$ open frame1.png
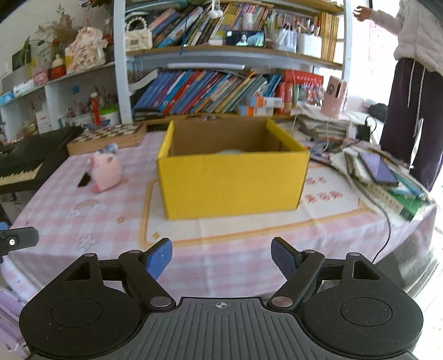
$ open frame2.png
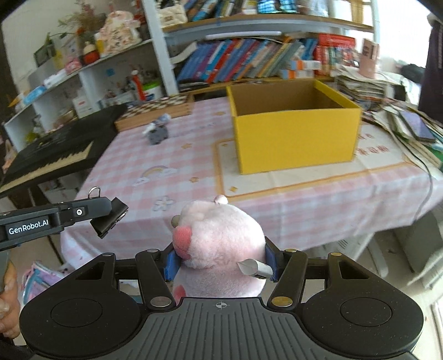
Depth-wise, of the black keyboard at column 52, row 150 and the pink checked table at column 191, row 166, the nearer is the pink checked table.
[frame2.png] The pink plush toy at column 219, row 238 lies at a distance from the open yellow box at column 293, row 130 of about 27.4cm.
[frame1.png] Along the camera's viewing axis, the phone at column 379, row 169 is 40.9cm out.
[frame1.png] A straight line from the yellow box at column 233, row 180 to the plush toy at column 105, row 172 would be 27.8cm long.
